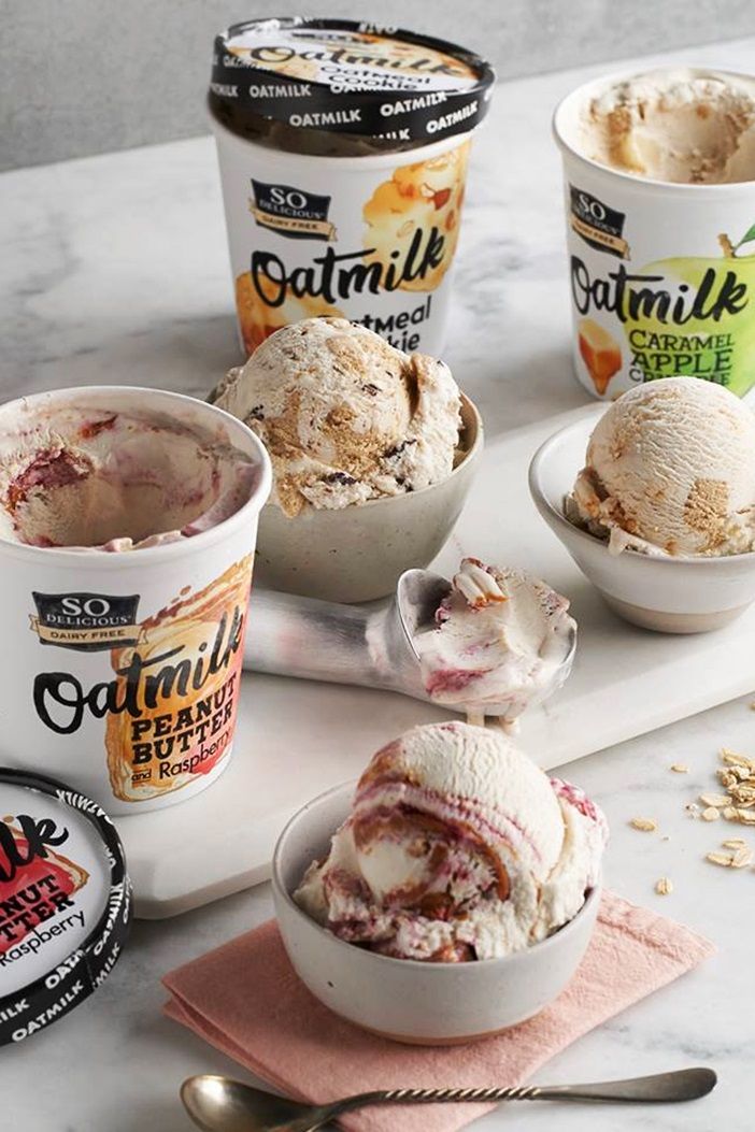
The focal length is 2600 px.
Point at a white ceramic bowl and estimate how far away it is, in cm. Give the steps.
Position in the image: (411, 980)
Endpoints: (273, 894), (540, 1009)
Size in the image = sqrt((540 - 273)**2 + (1009 - 894)**2) = 291 px
Real size ~ 7.6 cm
Depth = focal length * real size / size in the image = 2600 * 7.6 / 291 = 67.9 cm
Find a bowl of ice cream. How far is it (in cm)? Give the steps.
Position in the image: (440, 888)
Endpoints: (294, 964), (597, 808)
Size in the image = sqrt((597 - 294)**2 + (964 - 808)**2) = 341 px
Real size ~ 9.0 cm
Depth = focal length * real size / size in the image = 2600 * 9.0 / 341 = 68.6 cm
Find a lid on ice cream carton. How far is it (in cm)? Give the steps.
Position in the image: (350, 77)
Endpoints: (214, 61), (488, 95)
Size in the image = sqrt((488 - 214)**2 + (95 - 61)**2) = 276 px
Real size ~ 10.2 cm
Depth = focal length * real size / size in the image = 2600 * 10.2 / 276 = 96.1 cm
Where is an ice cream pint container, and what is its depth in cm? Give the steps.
Position in the image: (344, 173)
Endpoints: (332, 19), (356, 320)
Size in the image = sqrt((356 - 332)**2 + (320 - 19)**2) = 302 px
Real size ~ 11.2 cm
Depth = focal length * real size / size in the image = 2600 * 11.2 / 302 = 96.4 cm
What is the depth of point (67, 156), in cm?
127.5
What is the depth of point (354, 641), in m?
0.83
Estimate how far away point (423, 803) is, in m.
0.69
